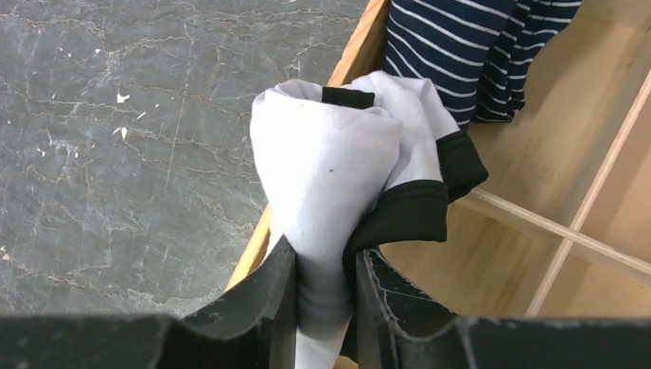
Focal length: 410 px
Question: how far between the surface at (x=220, y=15) and the surface at (x=46, y=72)
No need to be exact.
Answer: 149 millimetres.

Question: Say which is more distant from the camera: the surface at (x=30, y=217) or the surface at (x=520, y=151).
Answer: The surface at (x=30, y=217).

Question: Which is nearest the camera out of the surface at (x=554, y=50) and the surface at (x=46, y=72)?
Answer: The surface at (x=554, y=50).

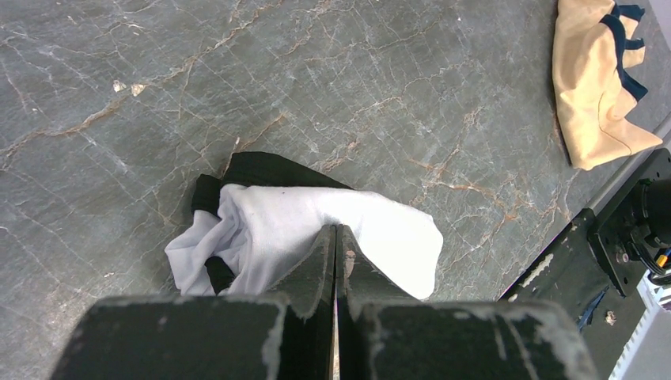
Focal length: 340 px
Question: how far between the surface at (x=483, y=178) and the surface at (x=315, y=116)
No need to be exact.
Answer: 135 millimetres.

Question: Say which is more distant from the camera: the surface at (x=598, y=211) or the surface at (x=315, y=116).
Answer: The surface at (x=598, y=211).

Question: Which is nearest the camera out of the surface at (x=196, y=81) and the surface at (x=483, y=178)?
Answer: The surface at (x=196, y=81).

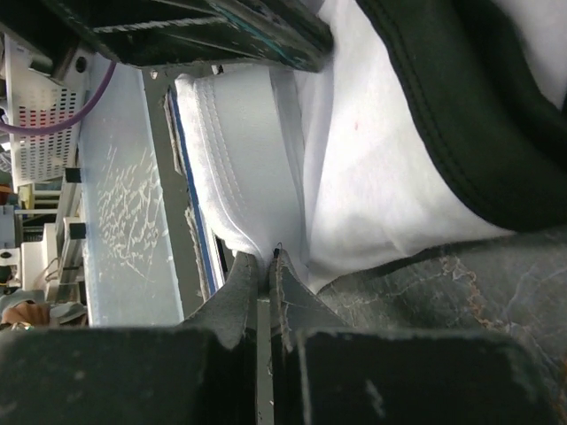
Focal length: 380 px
Question: how far between the surface at (x=160, y=274) and the surface at (x=489, y=361)
No need to be exact.
Answer: 311 millimetres.

Question: Say which is more distant from the camera: the surface at (x=396, y=119) or the surface at (x=118, y=202).
Answer: The surface at (x=118, y=202).

Question: Which is nearest the camera out of the surface at (x=89, y=229) and the surface at (x=489, y=361)?
Answer: The surface at (x=489, y=361).

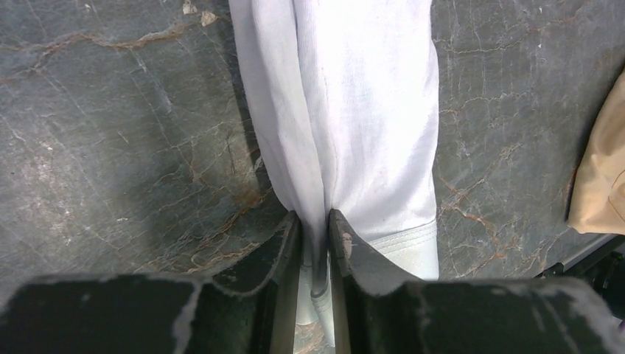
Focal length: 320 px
Question: how far between the surface at (x=28, y=52) and the surface at (x=395, y=193)
No need to be exact.
Answer: 149 millimetres.

Question: Say which is more distant from the camera: the surface at (x=291, y=126) or the surface at (x=608, y=109).
Answer: The surface at (x=608, y=109).

Question: Which is nearest the camera out of the surface at (x=252, y=15) and the surface at (x=395, y=193)?
Answer: The surface at (x=252, y=15).

